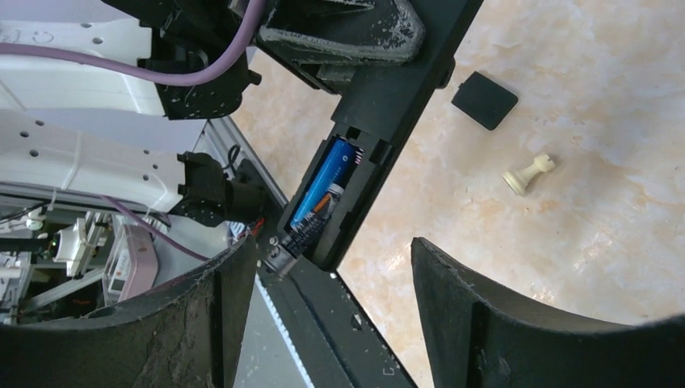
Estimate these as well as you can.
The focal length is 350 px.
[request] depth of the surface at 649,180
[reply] 9.7 in
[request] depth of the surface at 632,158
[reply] 10.1 in
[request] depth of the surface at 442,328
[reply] 4.2 in
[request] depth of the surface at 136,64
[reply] 10.1 in
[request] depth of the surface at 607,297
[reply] 10.0 in
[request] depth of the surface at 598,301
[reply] 10.1 in
